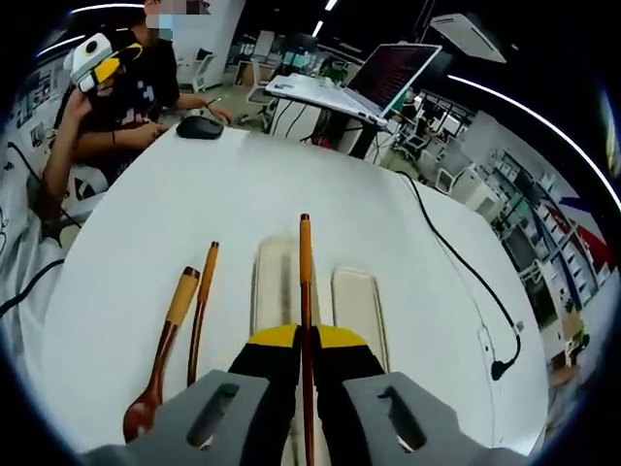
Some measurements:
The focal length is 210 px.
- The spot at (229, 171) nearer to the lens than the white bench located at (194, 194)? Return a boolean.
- false
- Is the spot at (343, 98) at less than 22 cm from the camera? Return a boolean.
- false
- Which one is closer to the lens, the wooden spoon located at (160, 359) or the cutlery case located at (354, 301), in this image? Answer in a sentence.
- When the wooden spoon located at (160, 359) and the cutlery case located at (354, 301) are compared by distance to the camera, the closer is the wooden spoon.
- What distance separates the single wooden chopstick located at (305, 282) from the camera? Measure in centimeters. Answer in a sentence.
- The estimated depth of the single wooden chopstick located at (305, 282) from the camera is 13.9 cm.
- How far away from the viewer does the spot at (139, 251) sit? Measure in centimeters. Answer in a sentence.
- The distance from the camera to the spot at (139, 251) is 15.2 cm.
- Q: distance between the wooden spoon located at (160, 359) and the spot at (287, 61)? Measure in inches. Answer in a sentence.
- distance from the wooden spoon located at (160, 359) to the spot at (287, 61) is roughly 168.5 in
